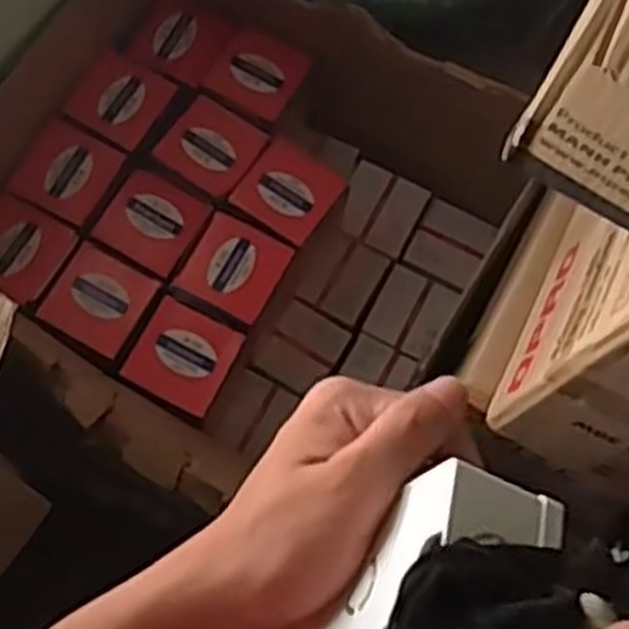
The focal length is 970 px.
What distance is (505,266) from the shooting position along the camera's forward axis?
1.09 m

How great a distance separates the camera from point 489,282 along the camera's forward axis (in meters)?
1.09

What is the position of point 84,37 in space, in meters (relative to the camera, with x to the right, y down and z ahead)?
(-0.303, -0.366, 1.250)

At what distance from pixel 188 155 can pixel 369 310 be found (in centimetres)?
34.7

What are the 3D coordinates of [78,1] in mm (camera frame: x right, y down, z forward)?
(-301, -400, 1208)

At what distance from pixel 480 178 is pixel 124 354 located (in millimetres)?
600

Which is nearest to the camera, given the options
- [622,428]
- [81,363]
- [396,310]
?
[622,428]

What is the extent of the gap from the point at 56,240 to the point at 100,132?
0.17 meters

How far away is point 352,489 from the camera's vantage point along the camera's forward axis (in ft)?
1.09

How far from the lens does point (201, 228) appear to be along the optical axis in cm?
124.8

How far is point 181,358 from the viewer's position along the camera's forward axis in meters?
1.18

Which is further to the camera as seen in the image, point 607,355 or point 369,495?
point 607,355

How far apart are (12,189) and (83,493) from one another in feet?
1.37

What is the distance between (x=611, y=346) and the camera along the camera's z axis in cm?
66.7

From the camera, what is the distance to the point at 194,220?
1.25 meters

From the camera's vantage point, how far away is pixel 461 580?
0.27 metres

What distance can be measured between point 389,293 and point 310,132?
27.6 centimetres

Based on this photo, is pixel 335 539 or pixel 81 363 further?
pixel 81 363

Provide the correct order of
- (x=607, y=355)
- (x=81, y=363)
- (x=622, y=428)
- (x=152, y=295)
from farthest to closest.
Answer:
(x=152, y=295) → (x=81, y=363) → (x=622, y=428) → (x=607, y=355)

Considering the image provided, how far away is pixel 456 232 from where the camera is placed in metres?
1.45

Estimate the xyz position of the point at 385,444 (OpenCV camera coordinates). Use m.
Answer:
(0.024, 0.044, 0.337)

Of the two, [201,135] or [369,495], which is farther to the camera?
[201,135]

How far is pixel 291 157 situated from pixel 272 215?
0.314ft
